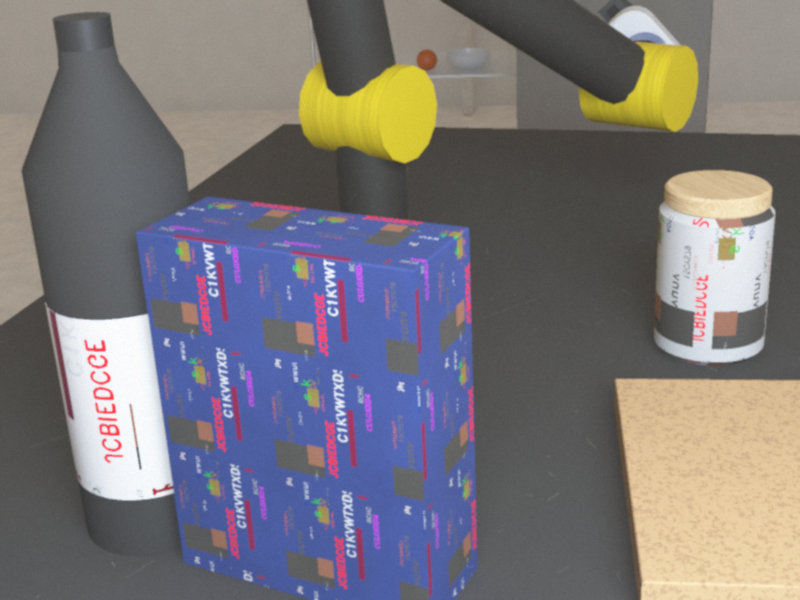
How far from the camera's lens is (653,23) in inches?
46.82

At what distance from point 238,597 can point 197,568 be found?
1.58 inches

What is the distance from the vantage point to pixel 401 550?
58.9 centimetres

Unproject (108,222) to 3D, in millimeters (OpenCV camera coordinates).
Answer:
(-154, -41, 599)

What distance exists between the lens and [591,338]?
931 mm

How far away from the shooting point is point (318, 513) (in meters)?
0.606

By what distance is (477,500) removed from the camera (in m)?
0.719

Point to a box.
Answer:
(317, 397)

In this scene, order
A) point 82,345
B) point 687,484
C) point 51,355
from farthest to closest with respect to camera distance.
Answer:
point 51,355
point 687,484
point 82,345

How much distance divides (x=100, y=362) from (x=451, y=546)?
0.218 meters

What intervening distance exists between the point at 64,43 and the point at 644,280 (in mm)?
610

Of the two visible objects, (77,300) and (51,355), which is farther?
(51,355)

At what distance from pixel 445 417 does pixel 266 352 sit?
0.319 feet

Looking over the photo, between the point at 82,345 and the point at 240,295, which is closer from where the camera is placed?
the point at 240,295

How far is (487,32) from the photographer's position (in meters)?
4.245

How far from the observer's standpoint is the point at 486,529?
27.13 inches

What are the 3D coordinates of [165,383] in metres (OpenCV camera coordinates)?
(-0.128, 0.046, 0.622)

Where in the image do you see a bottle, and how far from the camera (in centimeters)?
(96, 280), 61.1 centimeters

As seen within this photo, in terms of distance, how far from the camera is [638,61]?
1.028m
